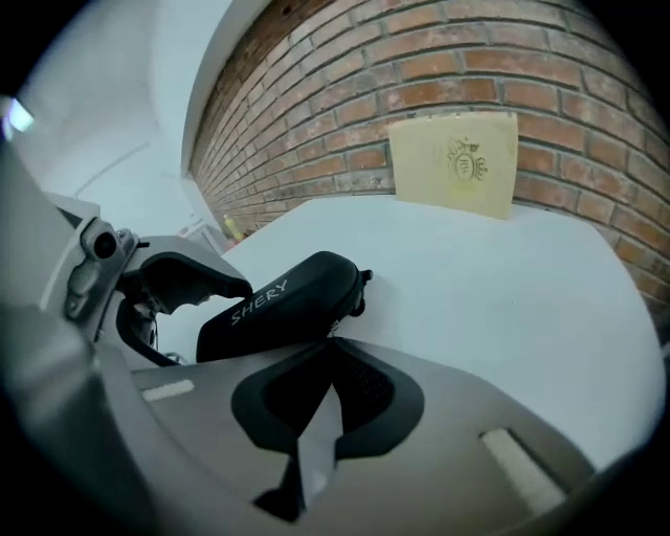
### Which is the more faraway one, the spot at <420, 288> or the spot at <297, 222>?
Farther: the spot at <297, 222>

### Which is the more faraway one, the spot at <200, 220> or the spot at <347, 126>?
Farther: the spot at <200, 220>

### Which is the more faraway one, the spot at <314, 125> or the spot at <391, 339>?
Farther: the spot at <314, 125>

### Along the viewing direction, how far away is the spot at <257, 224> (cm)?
Roughly 105.1 centimetres.

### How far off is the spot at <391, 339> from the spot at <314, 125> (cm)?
Around 53.2 centimetres.

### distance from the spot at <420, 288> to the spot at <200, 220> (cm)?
That's roughly 265.3 centimetres.

